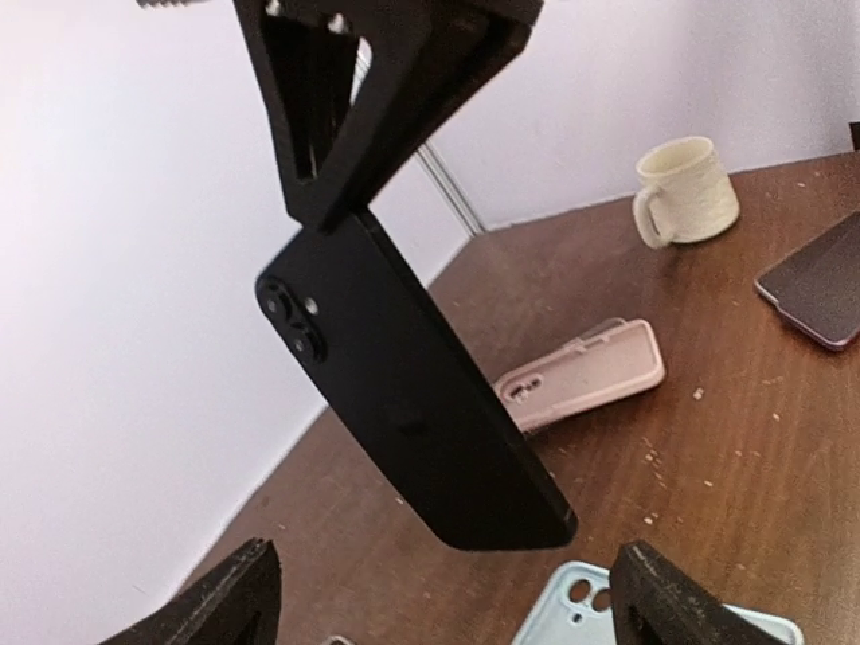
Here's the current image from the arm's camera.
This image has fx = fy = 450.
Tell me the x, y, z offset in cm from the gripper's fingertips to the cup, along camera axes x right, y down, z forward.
[24.6, -18.7, 30.8]
